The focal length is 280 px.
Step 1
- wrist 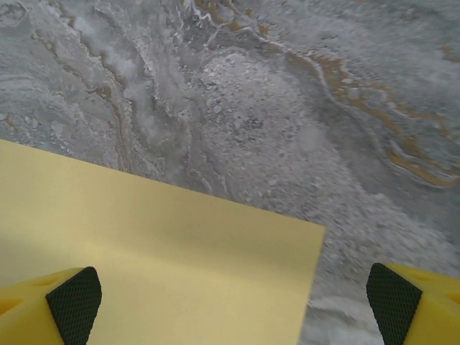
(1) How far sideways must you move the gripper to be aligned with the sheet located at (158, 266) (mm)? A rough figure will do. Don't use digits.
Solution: Thirty-seven millimetres to the left.
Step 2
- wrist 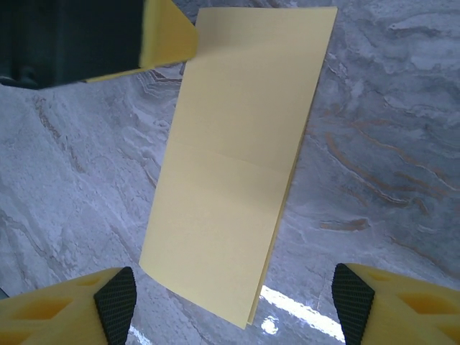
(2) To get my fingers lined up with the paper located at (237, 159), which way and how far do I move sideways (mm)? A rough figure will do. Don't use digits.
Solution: Three millimetres to the right.
